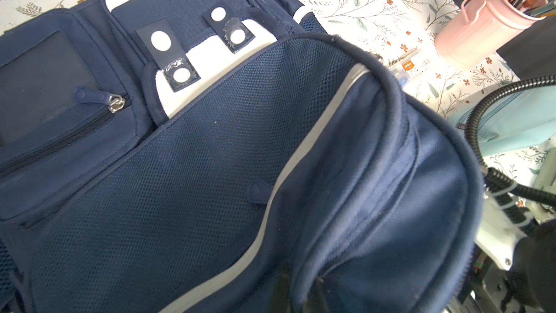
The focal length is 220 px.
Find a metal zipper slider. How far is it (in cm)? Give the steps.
Pixel: (86, 95)
Endpoints: (73, 93), (124, 106)
Size in the image = √((124 - 73)² + (106 - 93)²) = 53 px
Actual size ≈ 4.3 cm
Distance from the camera = focal length · actual size / size in the image = 220 · 4.3 / 53 = 17.8 cm
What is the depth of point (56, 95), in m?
0.178
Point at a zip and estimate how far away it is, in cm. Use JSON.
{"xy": [118, 101], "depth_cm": 18.0}
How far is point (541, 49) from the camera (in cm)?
43.9
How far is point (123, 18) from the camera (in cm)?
20.6
